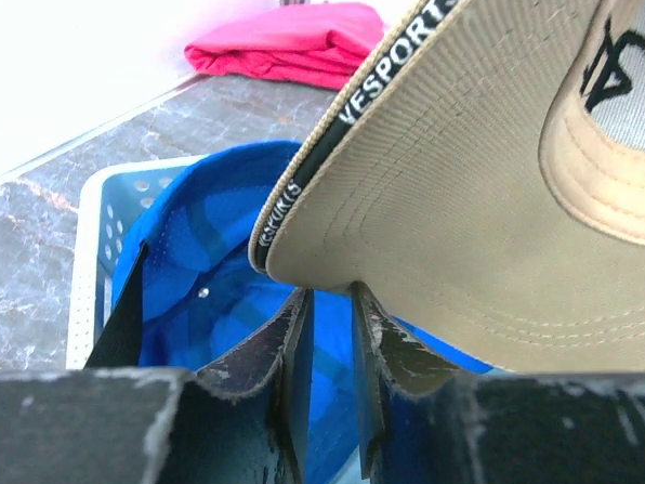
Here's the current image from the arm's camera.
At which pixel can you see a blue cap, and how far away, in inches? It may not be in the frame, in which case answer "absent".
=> (x=202, y=261), 9.9 inches
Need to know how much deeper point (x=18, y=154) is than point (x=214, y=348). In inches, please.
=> 4.0
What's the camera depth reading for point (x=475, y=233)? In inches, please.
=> 5.6
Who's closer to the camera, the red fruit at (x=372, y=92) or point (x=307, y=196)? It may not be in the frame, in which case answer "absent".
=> absent
